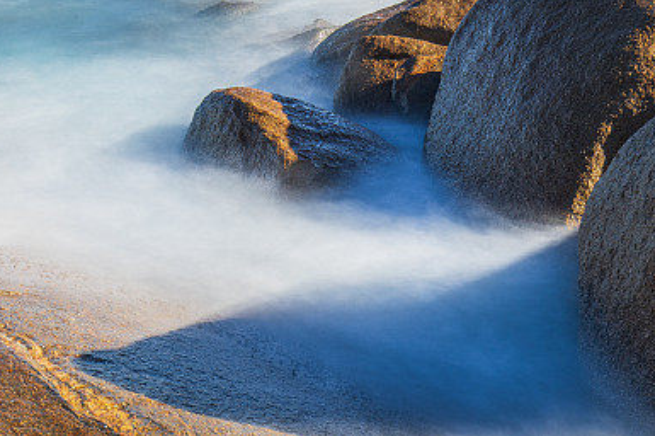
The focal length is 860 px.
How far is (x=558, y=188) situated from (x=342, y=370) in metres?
1.45

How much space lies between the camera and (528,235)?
13.6 feet

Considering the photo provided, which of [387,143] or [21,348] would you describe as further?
[387,143]

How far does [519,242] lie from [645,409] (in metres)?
1.44

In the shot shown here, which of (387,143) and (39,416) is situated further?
(387,143)

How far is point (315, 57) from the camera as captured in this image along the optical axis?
8.52 metres

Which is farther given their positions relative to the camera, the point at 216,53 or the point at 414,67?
the point at 216,53

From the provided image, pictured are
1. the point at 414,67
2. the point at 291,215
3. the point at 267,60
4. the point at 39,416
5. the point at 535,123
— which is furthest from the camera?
the point at 267,60

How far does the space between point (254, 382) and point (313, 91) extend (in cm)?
515

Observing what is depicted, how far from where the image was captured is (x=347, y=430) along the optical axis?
2.79 metres

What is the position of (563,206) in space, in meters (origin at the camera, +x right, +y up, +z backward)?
(1.12, 0.06, -4.00)

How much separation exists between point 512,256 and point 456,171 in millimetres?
864

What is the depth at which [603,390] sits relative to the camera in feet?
10.00

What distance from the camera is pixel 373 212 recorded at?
16.0ft

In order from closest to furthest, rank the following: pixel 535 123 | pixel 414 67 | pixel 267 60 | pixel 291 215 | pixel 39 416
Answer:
1. pixel 39 416
2. pixel 535 123
3. pixel 291 215
4. pixel 414 67
5. pixel 267 60

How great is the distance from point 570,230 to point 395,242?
95cm

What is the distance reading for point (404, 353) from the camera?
11.5ft

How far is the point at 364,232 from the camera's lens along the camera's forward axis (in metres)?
4.68

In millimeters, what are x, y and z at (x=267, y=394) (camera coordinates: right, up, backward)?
(-201, -606, -2977)

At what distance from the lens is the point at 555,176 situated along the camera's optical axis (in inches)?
158

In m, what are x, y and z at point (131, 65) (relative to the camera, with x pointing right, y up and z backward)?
(-2.18, 1.71, -10.54)

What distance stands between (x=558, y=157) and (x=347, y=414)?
1.76m

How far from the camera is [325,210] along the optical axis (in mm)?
4987
